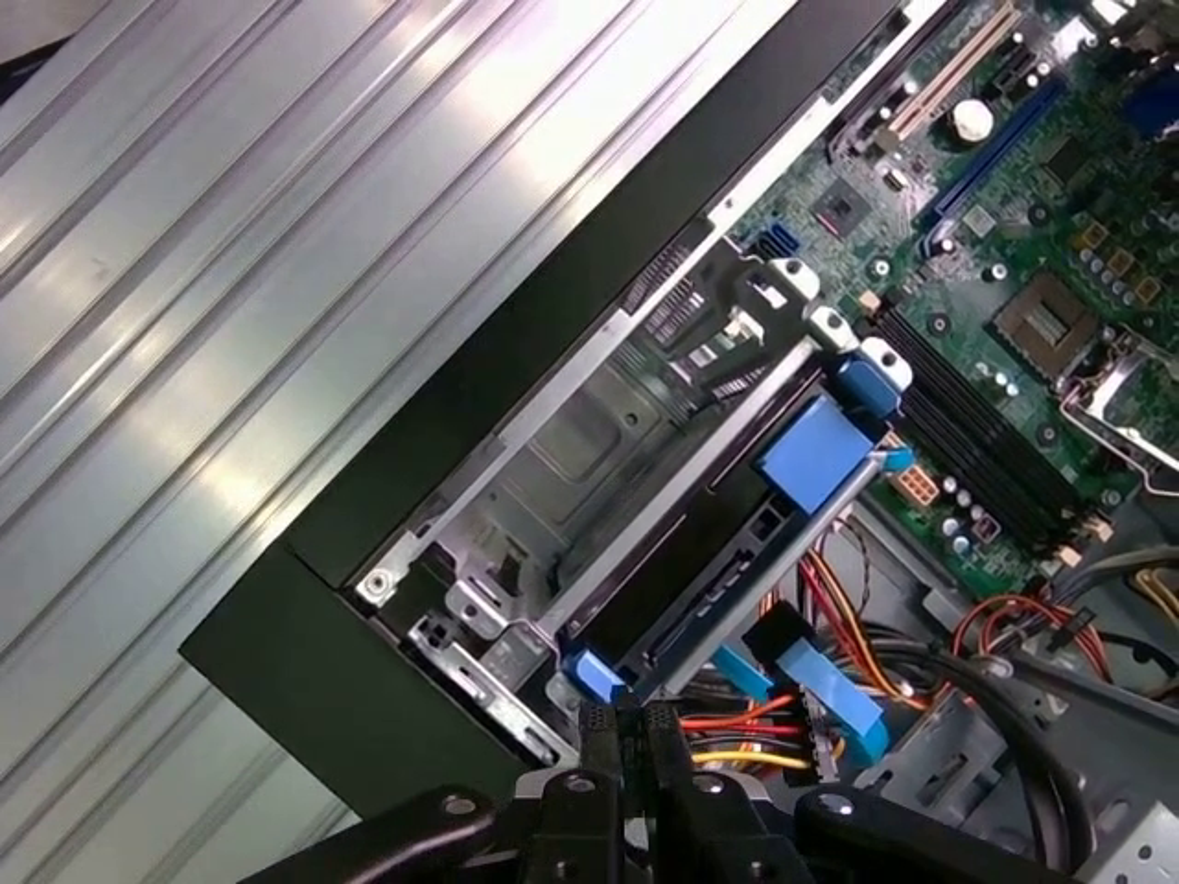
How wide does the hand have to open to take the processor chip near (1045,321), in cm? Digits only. 4.2
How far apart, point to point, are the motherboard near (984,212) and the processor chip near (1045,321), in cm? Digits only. 6.1
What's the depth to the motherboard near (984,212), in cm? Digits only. 35.2
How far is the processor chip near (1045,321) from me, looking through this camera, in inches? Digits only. 13.9
